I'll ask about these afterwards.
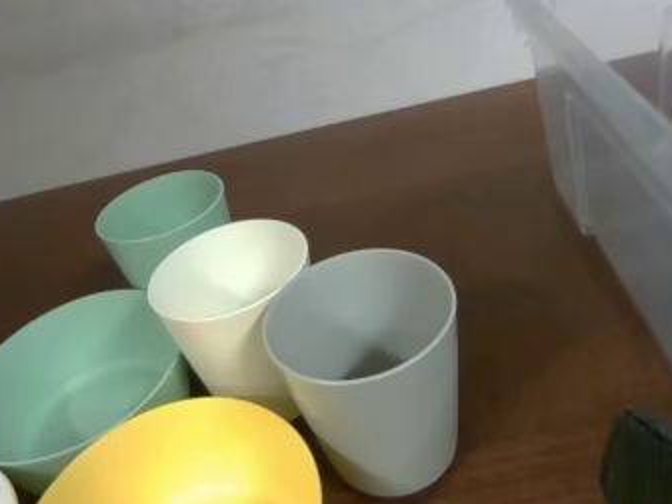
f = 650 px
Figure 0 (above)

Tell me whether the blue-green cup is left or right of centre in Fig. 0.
left
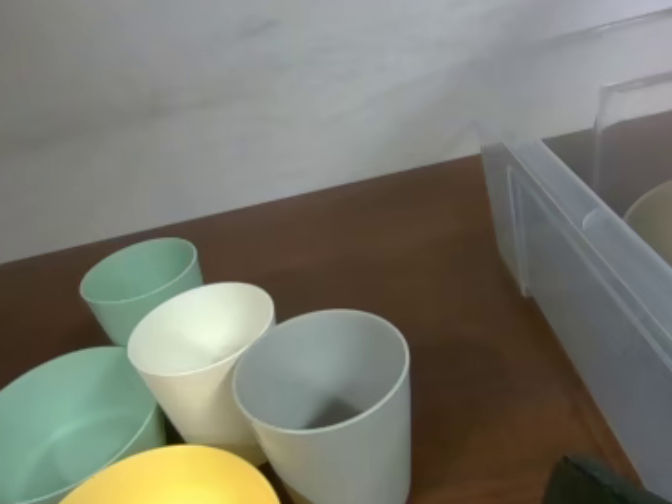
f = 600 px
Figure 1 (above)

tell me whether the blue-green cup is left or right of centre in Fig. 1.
left
